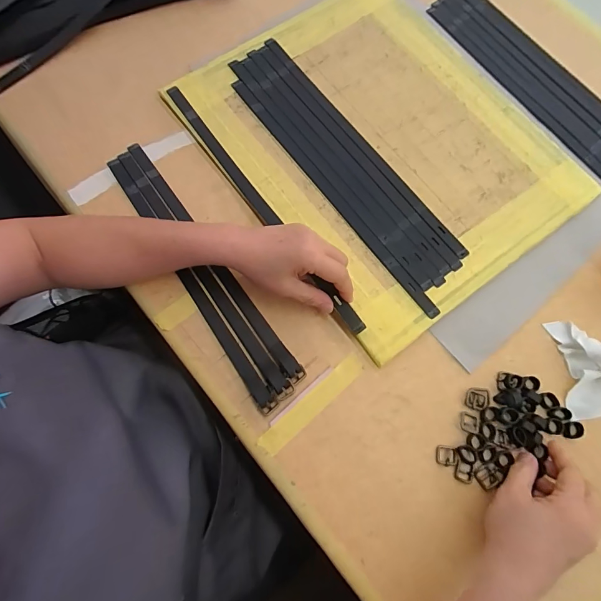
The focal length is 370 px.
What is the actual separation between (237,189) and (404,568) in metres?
0.453

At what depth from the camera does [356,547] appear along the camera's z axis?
14.37 inches

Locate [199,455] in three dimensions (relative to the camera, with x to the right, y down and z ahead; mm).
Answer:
(-121, 185, 440)

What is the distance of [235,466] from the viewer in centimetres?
47.8

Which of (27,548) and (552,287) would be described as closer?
(27,548)

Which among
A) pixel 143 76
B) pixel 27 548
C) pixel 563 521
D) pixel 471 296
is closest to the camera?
pixel 27 548

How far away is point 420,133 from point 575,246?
24.9 cm

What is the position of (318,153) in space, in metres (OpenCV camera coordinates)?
(0.024, -0.189, 0.473)

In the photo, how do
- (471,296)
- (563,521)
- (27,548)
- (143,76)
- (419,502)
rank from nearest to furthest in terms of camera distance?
(27,548)
(563,521)
(419,502)
(471,296)
(143,76)

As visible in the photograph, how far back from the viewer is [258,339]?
16.15 inches

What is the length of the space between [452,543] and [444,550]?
1.0cm

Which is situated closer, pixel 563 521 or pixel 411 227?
pixel 563 521

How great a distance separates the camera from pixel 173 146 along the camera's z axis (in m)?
0.474

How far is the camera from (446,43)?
555 mm

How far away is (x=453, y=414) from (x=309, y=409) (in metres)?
0.161

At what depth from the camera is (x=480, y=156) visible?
1.639 ft

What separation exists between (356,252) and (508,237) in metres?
0.201

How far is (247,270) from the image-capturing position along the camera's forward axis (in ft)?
1.246

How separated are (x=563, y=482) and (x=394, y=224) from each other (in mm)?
315

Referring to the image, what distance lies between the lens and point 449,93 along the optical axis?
0.521m

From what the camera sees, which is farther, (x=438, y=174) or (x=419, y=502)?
(x=438, y=174)

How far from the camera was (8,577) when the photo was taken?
0.194 m

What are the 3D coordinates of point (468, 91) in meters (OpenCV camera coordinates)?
(0.240, -0.298, 0.526)
